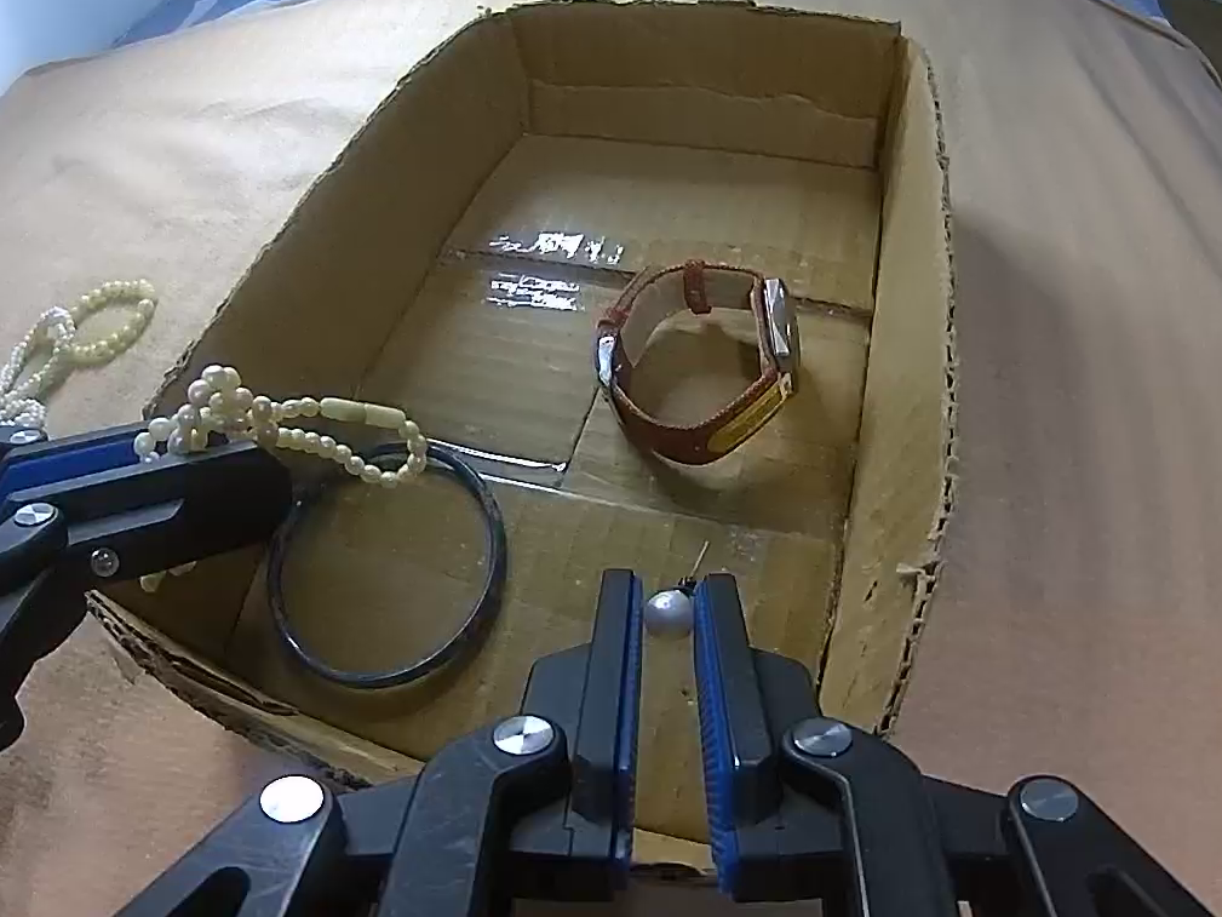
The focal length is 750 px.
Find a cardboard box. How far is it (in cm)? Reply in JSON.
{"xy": [572, 145], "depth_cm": 29.9}
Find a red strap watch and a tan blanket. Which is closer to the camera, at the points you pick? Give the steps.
Red strap watch: pixel (652, 299), depth ≈ 22.4 cm
Tan blanket: pixel (1183, 605), depth ≈ 16.5 cm
Depths: 16.5 < 22.4
Answer: tan blanket
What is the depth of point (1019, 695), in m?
0.160
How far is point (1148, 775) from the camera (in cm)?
14.1
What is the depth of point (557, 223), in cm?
26.9
